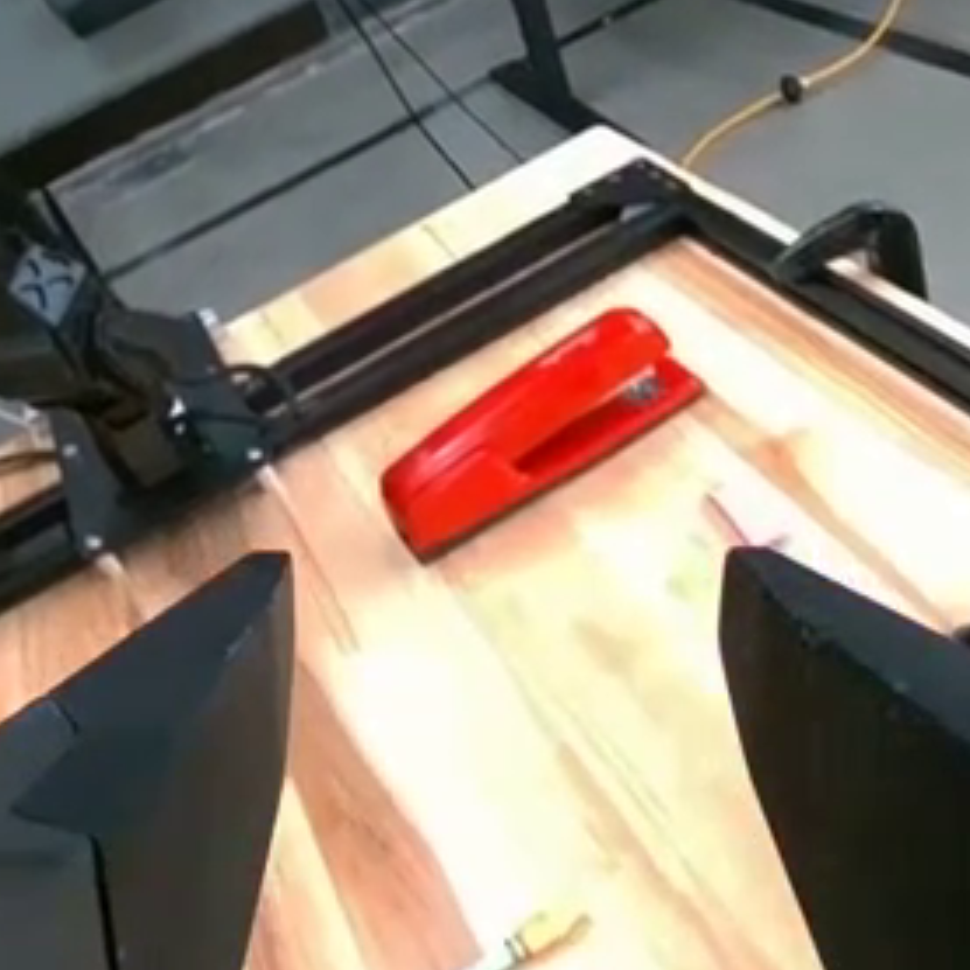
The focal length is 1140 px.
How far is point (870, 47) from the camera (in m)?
2.55
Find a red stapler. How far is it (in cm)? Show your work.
Position in the image: (607, 383)
Edges: (393, 517), (667, 346)
Size in pixels = √((667 − 393)² + (517 − 346)²) = 323 px
Actual size ≈ 16.6 cm
Depth = focal length × actual size ÷ size in pixels = 1140 × 16.6 ÷ 323 = 58.6 cm
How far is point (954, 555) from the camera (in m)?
0.48
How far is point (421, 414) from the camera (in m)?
0.68
